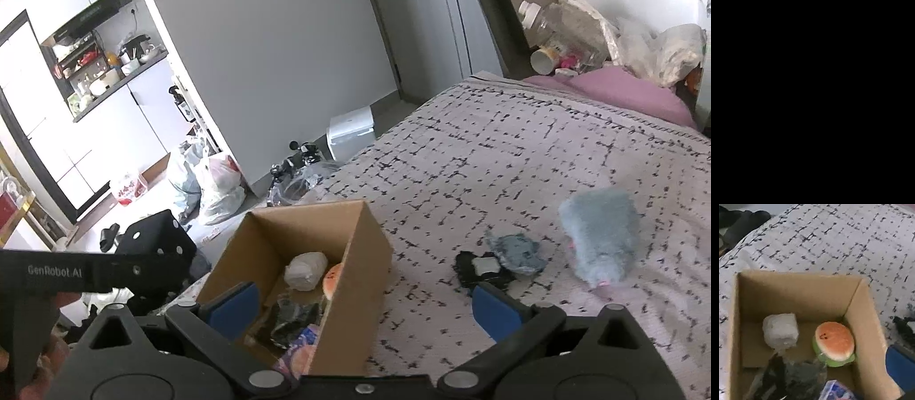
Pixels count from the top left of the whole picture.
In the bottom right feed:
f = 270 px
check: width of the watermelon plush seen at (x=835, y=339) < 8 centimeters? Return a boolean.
True

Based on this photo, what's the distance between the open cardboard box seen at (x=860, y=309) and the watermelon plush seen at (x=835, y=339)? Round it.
Roughly 5 centimeters in a straight line.

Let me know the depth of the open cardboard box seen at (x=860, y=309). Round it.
Looks like 32 centimeters.

